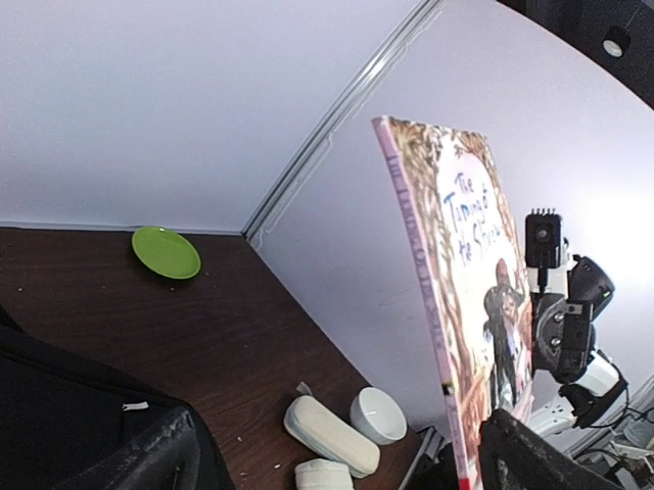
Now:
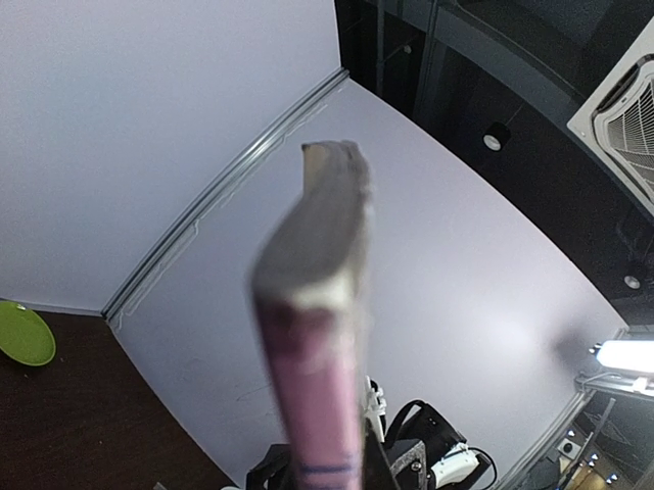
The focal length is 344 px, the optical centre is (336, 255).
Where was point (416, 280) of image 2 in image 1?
[553, 177]
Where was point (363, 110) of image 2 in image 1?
[479, 12]
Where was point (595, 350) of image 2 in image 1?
out of view
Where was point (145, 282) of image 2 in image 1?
[283, 198]
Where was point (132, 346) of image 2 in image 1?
[273, 261]
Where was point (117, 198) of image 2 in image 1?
[249, 118]
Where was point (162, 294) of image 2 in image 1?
[302, 208]
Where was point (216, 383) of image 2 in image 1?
[358, 289]
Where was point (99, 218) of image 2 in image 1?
[234, 139]
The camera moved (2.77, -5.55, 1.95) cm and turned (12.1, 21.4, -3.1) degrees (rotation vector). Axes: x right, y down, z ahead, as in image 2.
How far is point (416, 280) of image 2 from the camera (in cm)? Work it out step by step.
In image 1: (553, 177)
Lens distortion: too large to triangulate
Estimated depth: about 75.6 cm
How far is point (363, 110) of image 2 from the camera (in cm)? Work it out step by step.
In image 1: (479, 12)
Lens distortion: too large to triangulate
Estimated depth: about 85.8 cm
